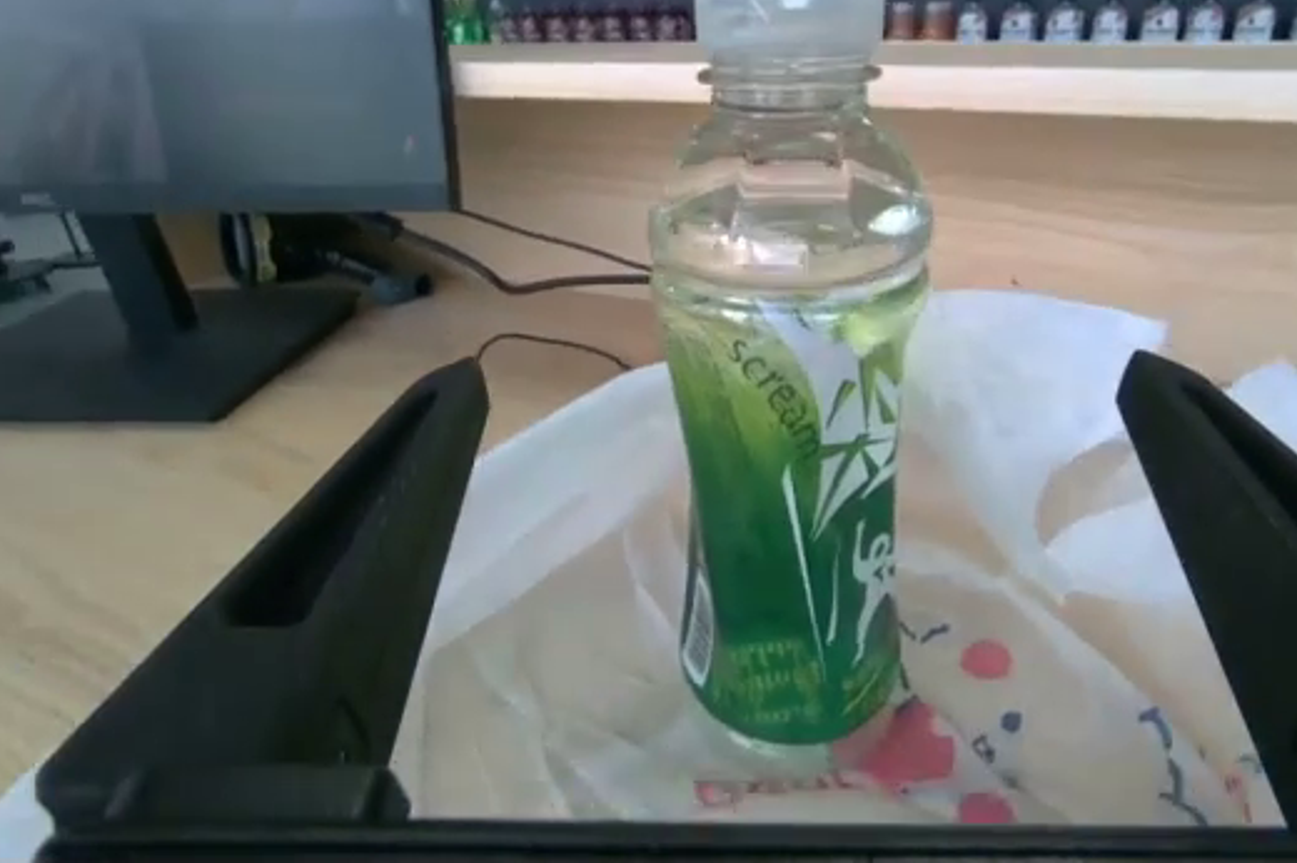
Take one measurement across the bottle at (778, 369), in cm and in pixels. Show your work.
True size: about 5.3 cm
Edges: (669, 369), (904, 369)
Size in pixels = 904 - 669 = 235 px
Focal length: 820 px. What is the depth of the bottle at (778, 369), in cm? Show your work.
Depth = focal length * true size / size in pixels = 820 * 5.3 / 235 = 18.5 cm
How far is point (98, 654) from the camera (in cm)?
29.9
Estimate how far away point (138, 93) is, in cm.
43.4
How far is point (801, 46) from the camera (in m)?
0.152
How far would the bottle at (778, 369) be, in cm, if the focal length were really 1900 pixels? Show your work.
Depth = focal length * true size / size in pixels = 1900 * 5.3 / 235 = 42.9 cm
